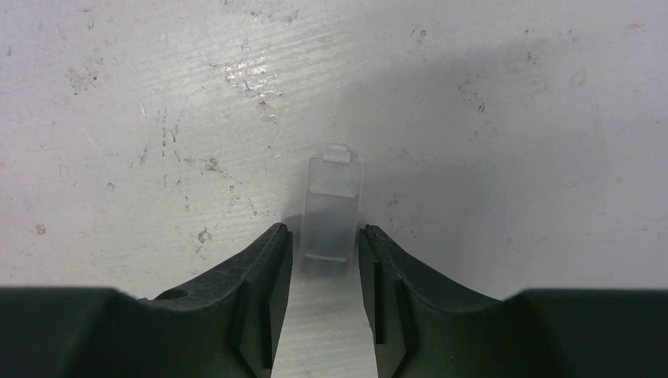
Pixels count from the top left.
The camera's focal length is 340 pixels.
(1) How far back from the lens is the spot at (376, 83)? Measure in cm. Leave out the unit.
Solution: 13.3
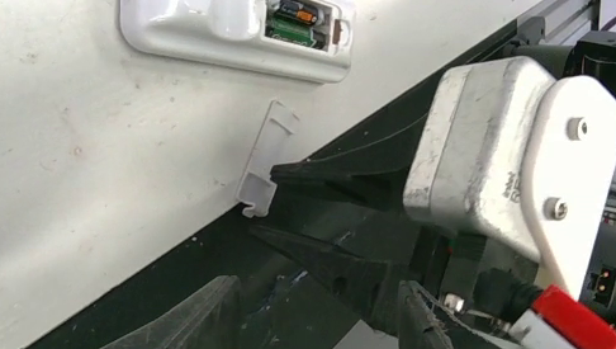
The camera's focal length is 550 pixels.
(2) How far back from the lens is the spot at (156, 145)? Measure in cm. Leave out the unit.
Solution: 23.8
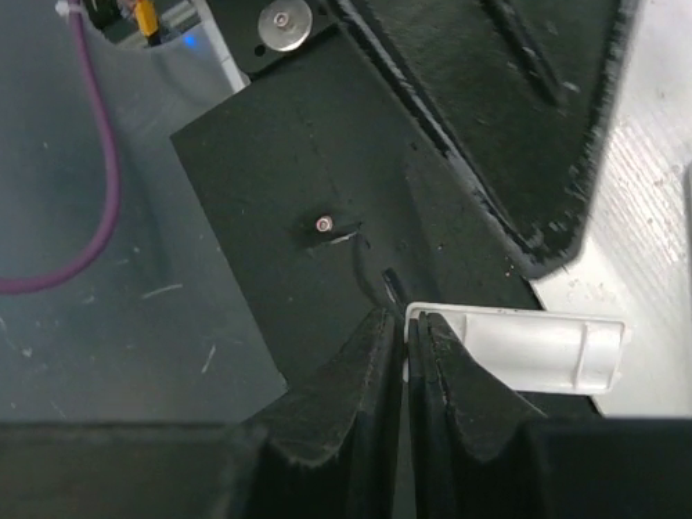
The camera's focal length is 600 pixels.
(3) How far back from the lens is the spot at (283, 13)? Measure in cm. Leave out the unit.
Solution: 31.5
